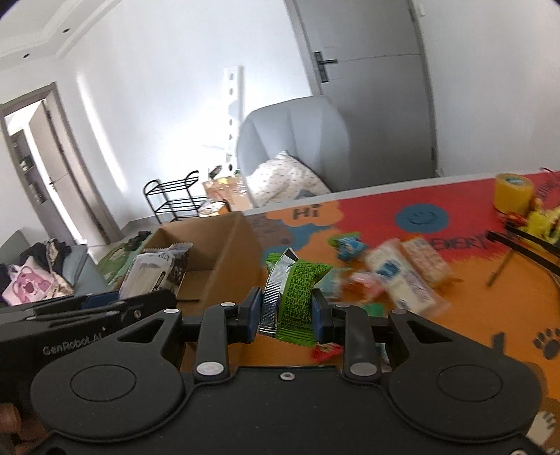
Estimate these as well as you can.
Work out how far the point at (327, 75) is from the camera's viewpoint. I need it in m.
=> 1.58 meters
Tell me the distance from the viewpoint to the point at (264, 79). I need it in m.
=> 1.66 meters
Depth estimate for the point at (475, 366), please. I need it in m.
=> 0.05 meters
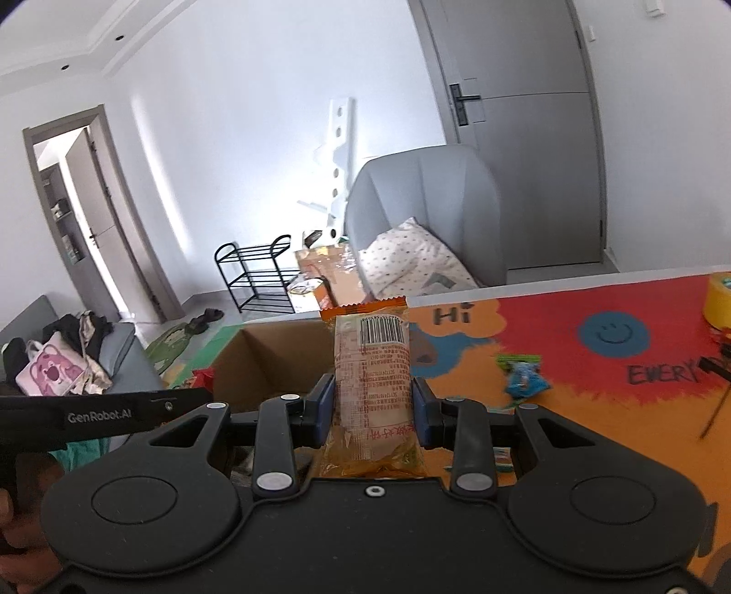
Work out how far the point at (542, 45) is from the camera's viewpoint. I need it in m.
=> 1.22 meters
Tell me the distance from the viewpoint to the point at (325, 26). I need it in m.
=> 1.42 meters
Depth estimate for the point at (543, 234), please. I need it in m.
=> 1.79 meters
